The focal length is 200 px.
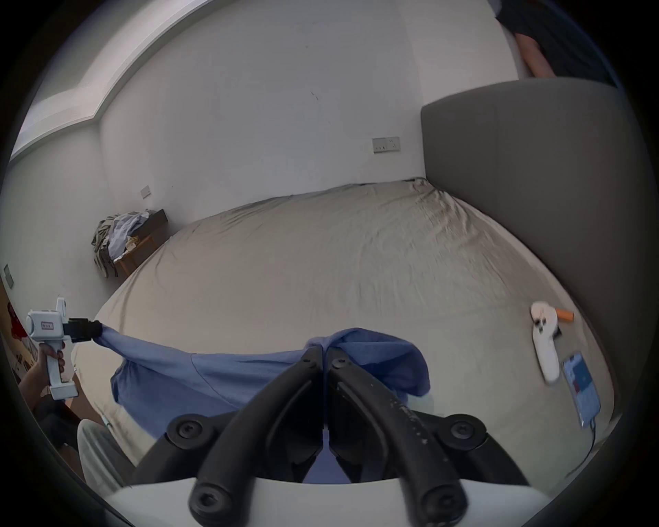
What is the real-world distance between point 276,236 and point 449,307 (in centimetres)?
64.4

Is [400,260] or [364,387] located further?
[400,260]

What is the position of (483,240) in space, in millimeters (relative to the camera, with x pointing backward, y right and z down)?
(-470, 468, -71)

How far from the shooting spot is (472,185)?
602 millimetres

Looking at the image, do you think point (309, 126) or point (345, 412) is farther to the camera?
point (309, 126)

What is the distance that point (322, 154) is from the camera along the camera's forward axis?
1137 mm

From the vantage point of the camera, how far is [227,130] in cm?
103.8

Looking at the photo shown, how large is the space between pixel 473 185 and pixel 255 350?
89.5 centimetres

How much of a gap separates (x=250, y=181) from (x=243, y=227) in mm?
531

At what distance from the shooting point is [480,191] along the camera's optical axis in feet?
1.840

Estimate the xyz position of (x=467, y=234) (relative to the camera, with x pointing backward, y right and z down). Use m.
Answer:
(-0.512, 0.437, -0.092)

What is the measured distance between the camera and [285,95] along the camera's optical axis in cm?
91.0

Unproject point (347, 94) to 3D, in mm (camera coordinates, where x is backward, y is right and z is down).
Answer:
(-894, 108, -1043)

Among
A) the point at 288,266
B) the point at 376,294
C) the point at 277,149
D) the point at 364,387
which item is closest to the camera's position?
the point at 364,387

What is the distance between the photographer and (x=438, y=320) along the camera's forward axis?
0.308 metres

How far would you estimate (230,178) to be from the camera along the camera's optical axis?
124.4 cm

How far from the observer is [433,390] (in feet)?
0.699

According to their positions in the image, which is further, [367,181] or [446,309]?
[367,181]

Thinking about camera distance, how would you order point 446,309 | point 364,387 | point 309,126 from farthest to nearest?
1. point 309,126
2. point 446,309
3. point 364,387

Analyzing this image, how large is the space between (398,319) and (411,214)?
0.505 meters

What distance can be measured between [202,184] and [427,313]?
66.62 inches

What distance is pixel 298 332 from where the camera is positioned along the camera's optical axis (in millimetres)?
352

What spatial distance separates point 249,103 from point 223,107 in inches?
8.30
